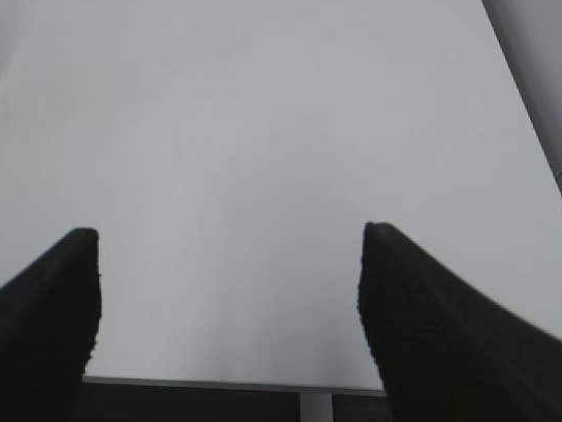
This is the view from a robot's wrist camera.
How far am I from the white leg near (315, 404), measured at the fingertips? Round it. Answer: The straight-line distance between the gripper tips and the white leg near (315, 404) is 26 centimeters.
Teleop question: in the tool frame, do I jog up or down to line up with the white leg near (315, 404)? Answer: In gripper coordinates, the vertical direction toward the white leg near (315, 404) is down.
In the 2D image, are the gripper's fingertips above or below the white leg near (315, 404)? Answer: The gripper's fingertips appear above the white leg near (315, 404) in the 2D image.
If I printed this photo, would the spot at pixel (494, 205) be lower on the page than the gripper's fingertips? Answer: No.
